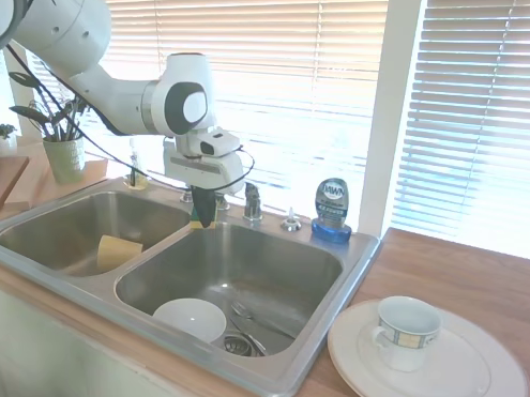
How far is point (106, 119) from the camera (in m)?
0.726
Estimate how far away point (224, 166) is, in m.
0.759
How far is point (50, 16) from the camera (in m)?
0.448
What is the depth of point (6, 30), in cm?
35.6
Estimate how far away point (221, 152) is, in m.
0.751
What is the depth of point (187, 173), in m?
0.852
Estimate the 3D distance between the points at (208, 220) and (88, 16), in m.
0.490
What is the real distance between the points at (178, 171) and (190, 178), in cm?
3.5
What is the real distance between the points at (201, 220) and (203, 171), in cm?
12.4
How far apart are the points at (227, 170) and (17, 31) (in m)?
0.409
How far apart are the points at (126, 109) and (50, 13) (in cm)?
25.9
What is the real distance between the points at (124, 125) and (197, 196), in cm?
22.3
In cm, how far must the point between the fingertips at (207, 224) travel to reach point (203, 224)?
1.3
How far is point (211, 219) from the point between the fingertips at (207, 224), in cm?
1.6
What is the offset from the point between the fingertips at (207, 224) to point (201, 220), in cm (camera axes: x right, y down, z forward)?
-1.1, -0.7, -1.0
